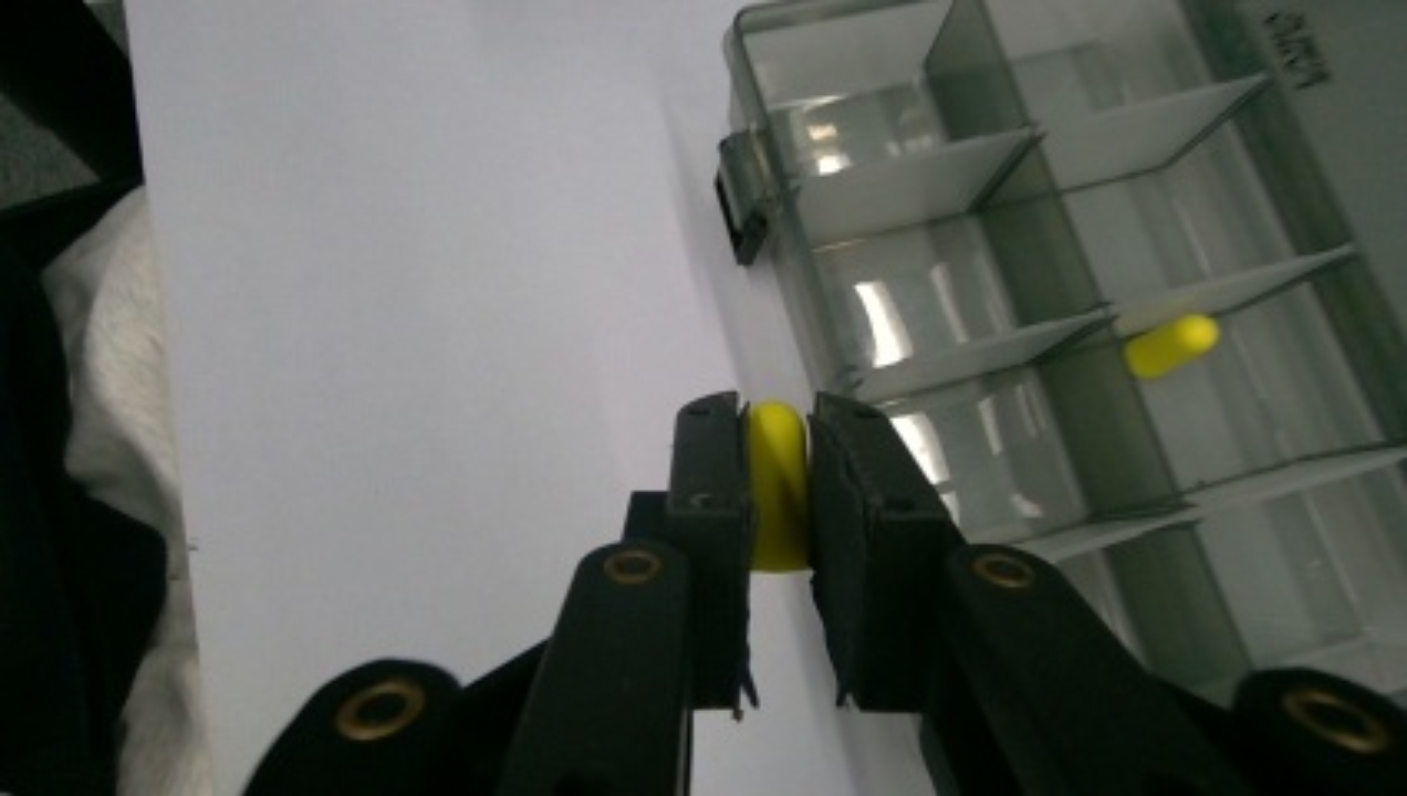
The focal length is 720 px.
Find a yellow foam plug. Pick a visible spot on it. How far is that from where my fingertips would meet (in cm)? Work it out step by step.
Where the fingertips would meet: pixel (759, 440), depth ≈ 11.2 cm
Yellow foam plug: pixel (774, 422), depth ≈ 9.7 cm
Ahead = object depth - fingertip depth = 9.7 - 11.2 = -1.5 cm
Right of the fingertips ≈ 0.1 cm
Down from the fingertips ≈ -0.3 cm
Straight-line distance = sqrt(ahead^2 + right^2 + down^2) = sqrt((-1.5)^2 + 0.1^2 + (-0.3)^2) = 1.5 cm
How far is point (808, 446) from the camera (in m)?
0.094
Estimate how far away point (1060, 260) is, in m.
0.178
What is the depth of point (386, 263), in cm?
20.9
